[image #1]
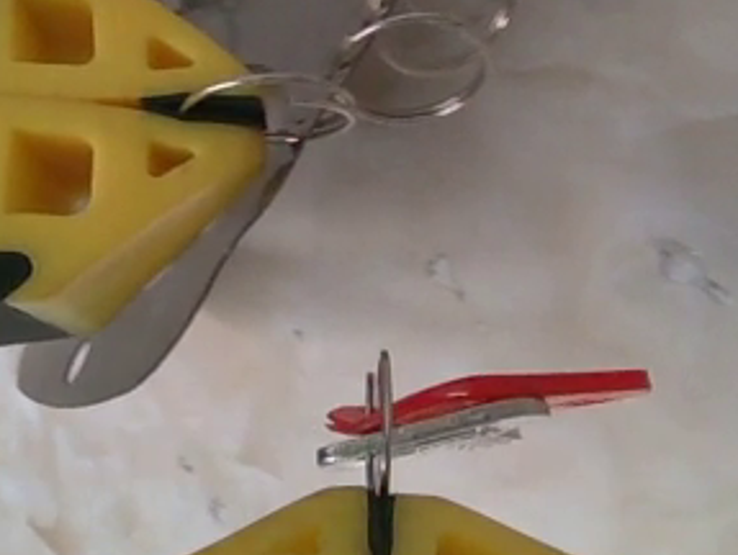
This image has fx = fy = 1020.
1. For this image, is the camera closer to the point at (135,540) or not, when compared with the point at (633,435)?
no
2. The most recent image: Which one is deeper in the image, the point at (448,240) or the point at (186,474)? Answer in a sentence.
Between the point at (186,474) and the point at (448,240), the one lying at greater depth is the point at (186,474).
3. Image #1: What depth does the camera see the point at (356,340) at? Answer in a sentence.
The estimated depth of the point at (356,340) from the camera is 227 millimetres.
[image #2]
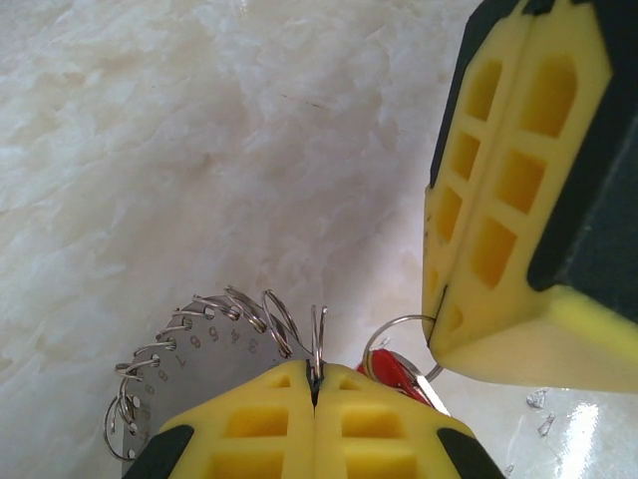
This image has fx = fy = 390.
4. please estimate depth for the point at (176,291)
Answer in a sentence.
Measured from the camera, the point at (176,291) is 207 millimetres away.
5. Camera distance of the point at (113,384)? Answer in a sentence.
The depth at the point at (113,384) is 187 millimetres.
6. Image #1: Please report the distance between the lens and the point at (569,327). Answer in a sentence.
The point at (569,327) has a depth from the camera of 197 millimetres.
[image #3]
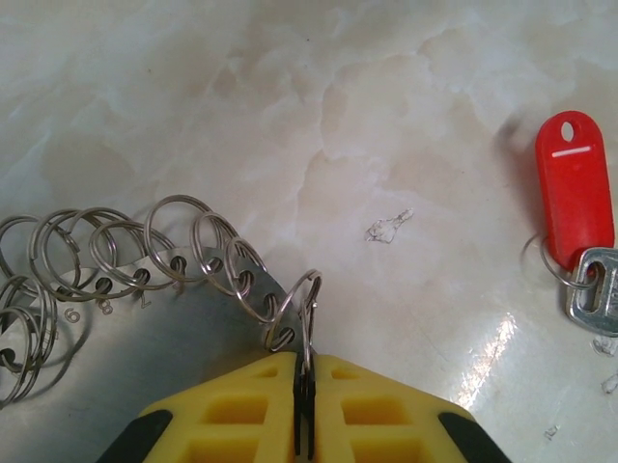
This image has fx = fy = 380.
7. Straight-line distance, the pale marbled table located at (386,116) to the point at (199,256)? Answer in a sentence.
The pale marbled table located at (386,116) and the point at (199,256) sit about 73 millimetres from each other.
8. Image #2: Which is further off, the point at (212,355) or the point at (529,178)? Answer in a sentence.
In terms of distance to the camera, between the point at (212,355) and the point at (529,178) the larger belongs to the point at (212,355).
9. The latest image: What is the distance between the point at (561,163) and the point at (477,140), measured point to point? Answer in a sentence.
The point at (561,163) and the point at (477,140) are 25 millimetres apart.
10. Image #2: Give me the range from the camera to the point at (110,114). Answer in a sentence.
The camera's distance to the point at (110,114) comes out to 273 millimetres.
